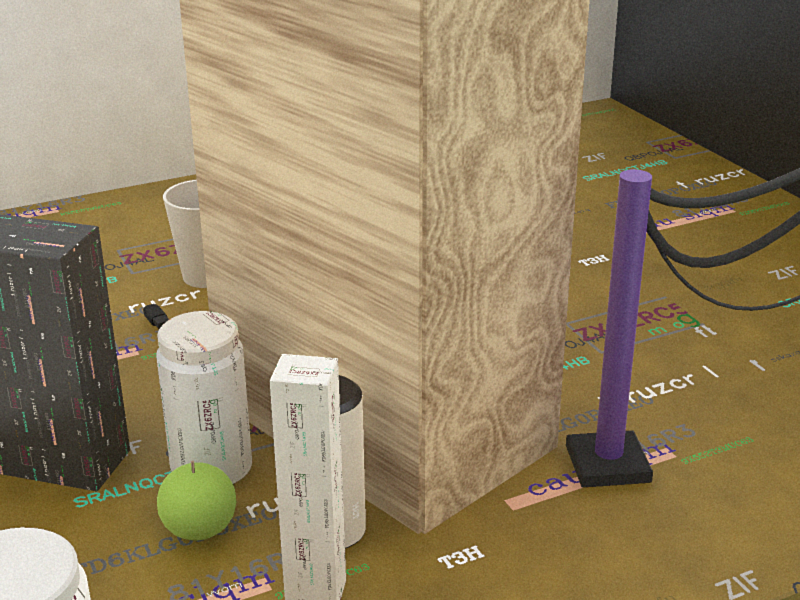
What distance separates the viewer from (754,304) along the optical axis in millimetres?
1264

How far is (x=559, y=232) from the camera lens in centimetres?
93.2

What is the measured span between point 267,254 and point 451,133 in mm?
228

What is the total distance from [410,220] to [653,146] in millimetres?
909

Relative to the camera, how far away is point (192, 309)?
126.1cm

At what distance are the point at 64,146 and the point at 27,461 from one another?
0.587 metres

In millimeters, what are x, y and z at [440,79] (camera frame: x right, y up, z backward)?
(26, 142, -774)

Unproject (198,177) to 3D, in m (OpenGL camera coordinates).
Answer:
(-0.167, 0.102, -0.999)

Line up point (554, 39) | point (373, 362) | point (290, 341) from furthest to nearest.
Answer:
point (290, 341), point (373, 362), point (554, 39)

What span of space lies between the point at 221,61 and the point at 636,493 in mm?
480

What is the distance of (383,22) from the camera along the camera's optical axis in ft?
2.531

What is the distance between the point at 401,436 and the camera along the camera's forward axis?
3.009 ft

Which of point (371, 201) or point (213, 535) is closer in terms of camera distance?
point (371, 201)

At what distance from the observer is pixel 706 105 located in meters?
1.620

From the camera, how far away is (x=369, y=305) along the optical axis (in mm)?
888

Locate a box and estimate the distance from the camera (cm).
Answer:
(309, 476), 81.5 cm

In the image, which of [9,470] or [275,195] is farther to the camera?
[9,470]

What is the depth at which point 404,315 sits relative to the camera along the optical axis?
0.862 metres
